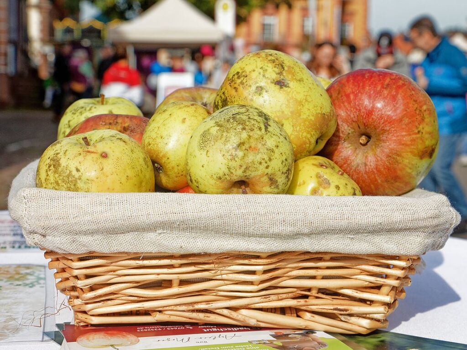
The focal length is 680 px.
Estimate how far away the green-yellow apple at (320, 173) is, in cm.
51.2
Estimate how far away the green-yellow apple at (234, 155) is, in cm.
46.3
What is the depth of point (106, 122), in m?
0.563
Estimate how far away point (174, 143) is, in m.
0.529
